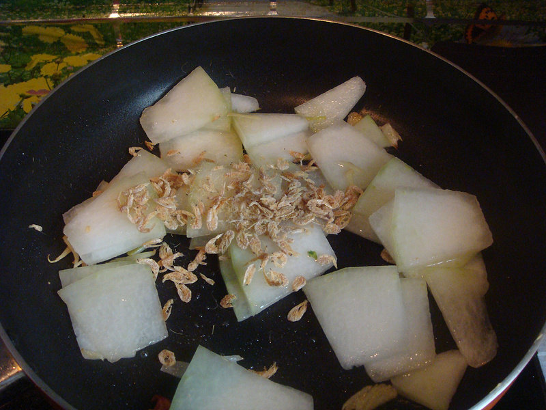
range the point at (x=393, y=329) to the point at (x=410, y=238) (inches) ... 2
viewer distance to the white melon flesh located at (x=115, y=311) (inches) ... 11
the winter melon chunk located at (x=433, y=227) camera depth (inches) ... 11
